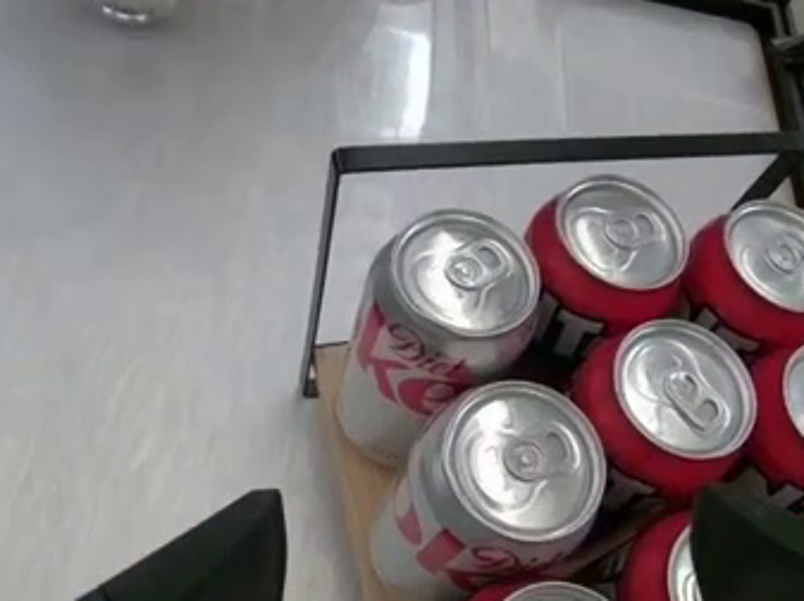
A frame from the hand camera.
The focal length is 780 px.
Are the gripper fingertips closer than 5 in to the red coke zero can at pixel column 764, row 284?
no

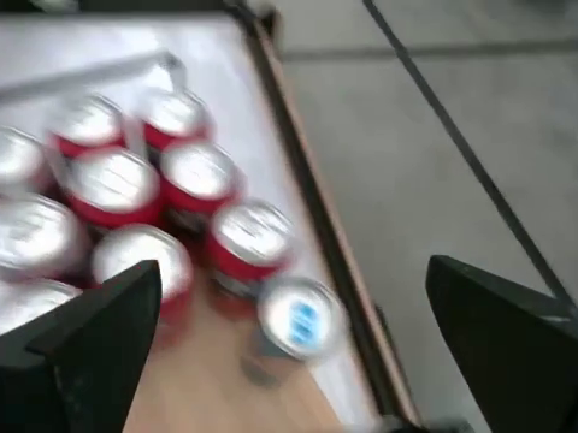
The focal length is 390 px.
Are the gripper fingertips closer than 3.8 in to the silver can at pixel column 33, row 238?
no

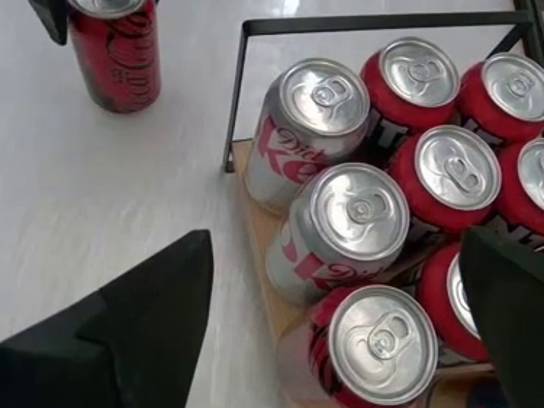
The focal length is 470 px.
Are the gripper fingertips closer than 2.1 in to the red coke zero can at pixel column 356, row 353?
no

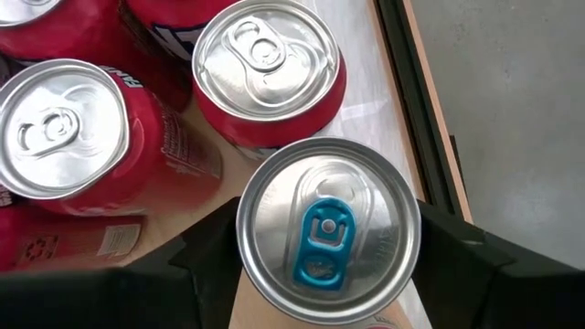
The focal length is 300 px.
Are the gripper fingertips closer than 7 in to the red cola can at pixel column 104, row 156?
yes

